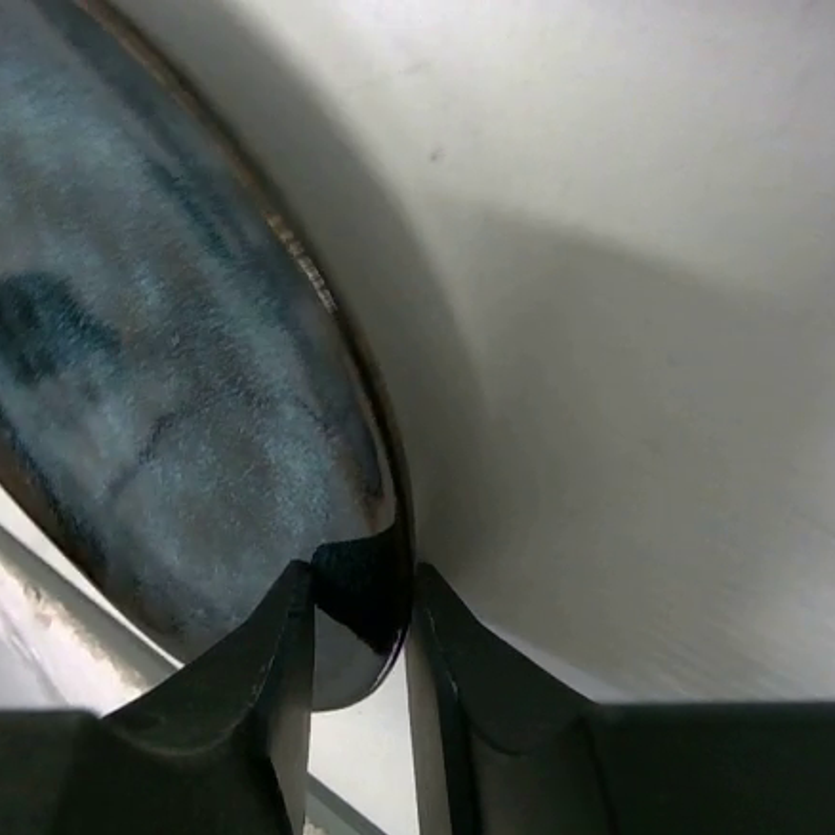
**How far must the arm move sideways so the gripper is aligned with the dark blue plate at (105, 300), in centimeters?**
Something like 5 centimeters left.

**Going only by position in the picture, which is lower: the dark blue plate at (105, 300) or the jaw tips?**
In the picture, the jaw tips appear lower than the dark blue plate at (105, 300).

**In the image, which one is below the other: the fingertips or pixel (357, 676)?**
In the image, pixel (357, 676) is below the fingertips.

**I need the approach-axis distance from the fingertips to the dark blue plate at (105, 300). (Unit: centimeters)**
About 4 centimeters along the axis.

